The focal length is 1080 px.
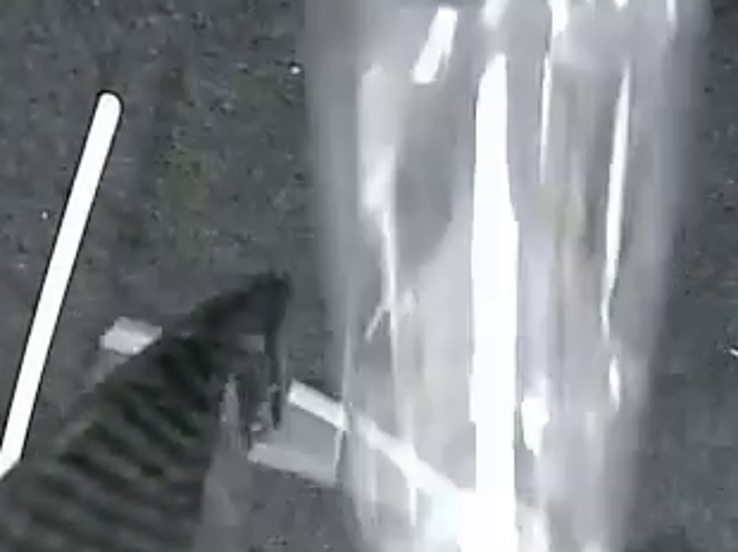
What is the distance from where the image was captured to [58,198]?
17.6 centimetres

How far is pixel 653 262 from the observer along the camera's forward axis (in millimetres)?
161

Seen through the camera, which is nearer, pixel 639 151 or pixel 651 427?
pixel 639 151

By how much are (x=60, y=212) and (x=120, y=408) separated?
0.254 feet

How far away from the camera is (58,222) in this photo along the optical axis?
17.8cm

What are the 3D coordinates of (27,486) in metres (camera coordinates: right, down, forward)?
(-0.030, 0.018, 0.098)

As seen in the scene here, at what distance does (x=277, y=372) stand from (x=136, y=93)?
6.2 cm

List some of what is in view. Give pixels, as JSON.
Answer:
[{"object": "clear bottle", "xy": [491, 139]}]

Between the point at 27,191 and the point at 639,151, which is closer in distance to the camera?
the point at 639,151

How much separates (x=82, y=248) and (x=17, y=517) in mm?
90

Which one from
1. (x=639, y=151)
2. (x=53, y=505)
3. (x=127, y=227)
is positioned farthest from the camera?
(x=127, y=227)

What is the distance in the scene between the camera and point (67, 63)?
16.3 centimetres

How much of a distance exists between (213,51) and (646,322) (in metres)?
0.08

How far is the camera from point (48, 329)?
18.9 centimetres

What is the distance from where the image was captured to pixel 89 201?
0.17m

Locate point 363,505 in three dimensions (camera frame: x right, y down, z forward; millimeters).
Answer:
(-1, 40, 195)

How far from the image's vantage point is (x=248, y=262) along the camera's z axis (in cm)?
17.4

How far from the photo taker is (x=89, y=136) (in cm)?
16.9
